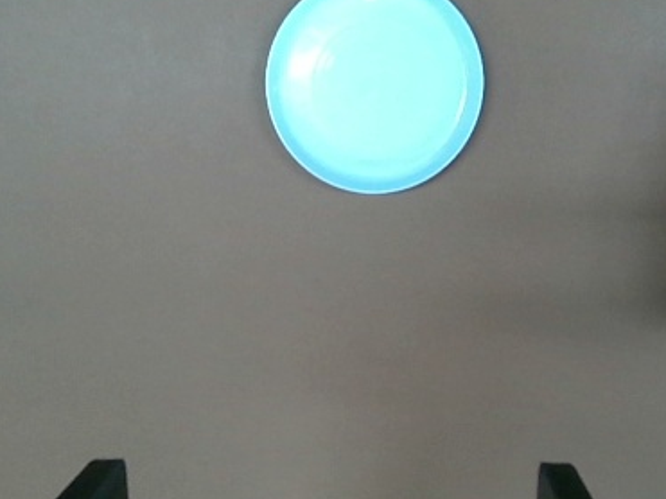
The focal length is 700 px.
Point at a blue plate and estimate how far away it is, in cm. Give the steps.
Location: (376, 78)
Endpoints: (266, 82), (483, 82)
Span in the image = 483 - 266 = 217 px
Real span ≈ 18.6 cm
Depth = focal length · real span / span in the image = 700 · 18.6 / 217 = 60.0 cm
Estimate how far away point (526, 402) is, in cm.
65.7
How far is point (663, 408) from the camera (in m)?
0.654
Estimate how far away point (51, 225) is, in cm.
64.3
